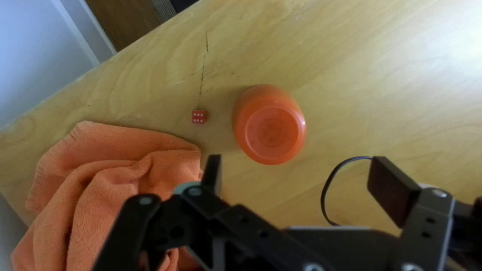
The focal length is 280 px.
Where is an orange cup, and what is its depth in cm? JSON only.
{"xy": [268, 119], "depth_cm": 24.0}
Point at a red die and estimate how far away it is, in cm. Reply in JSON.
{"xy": [198, 117], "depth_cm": 32.5}
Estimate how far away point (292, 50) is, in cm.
32.2
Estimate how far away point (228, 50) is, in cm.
32.3
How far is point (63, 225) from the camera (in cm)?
28.0
